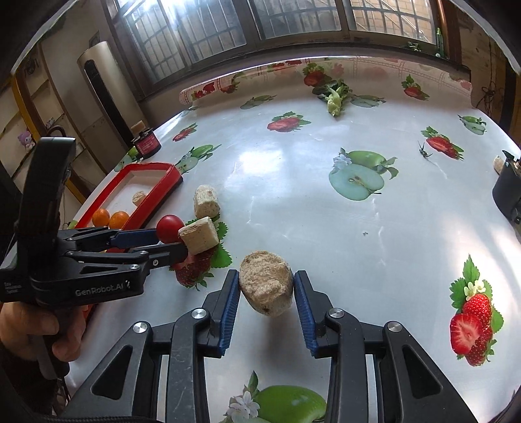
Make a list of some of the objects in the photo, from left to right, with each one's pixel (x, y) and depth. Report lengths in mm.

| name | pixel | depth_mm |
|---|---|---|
| dark jar | [145, 142] | 378 |
| red tray | [164, 178] | 241 |

